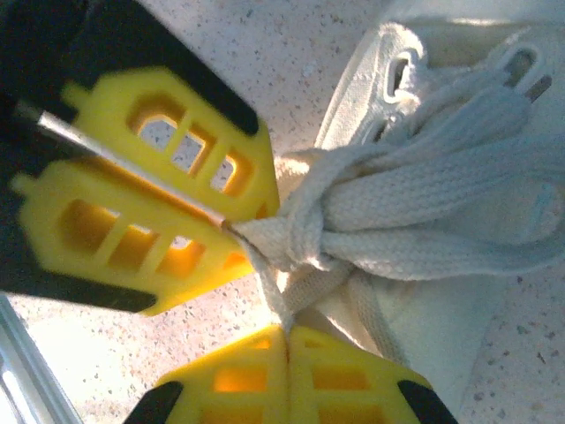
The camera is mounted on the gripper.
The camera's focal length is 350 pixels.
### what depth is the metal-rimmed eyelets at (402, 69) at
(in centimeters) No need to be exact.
13 cm

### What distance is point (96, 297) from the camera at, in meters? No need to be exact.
0.07 m

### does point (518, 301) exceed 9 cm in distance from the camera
Yes

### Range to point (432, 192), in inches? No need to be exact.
3 in

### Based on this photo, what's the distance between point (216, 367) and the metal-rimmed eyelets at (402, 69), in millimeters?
120 mm

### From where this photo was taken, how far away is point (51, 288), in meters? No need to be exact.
0.07 m

